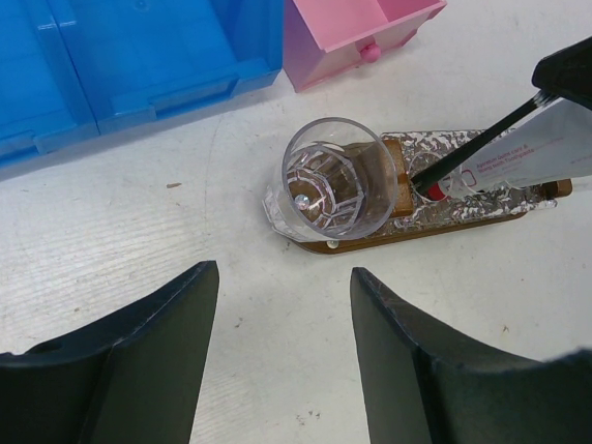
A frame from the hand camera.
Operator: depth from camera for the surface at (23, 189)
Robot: The camera is 31.1 centimeters from the surface at (23, 189).
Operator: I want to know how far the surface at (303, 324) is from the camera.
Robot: Estimated at 36.6 centimeters.
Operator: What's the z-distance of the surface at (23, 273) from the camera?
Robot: Roughly 30.2 centimeters from the viewpoint.
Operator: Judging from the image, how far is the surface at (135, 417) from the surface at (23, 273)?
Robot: They're about 28.3 centimeters apart.
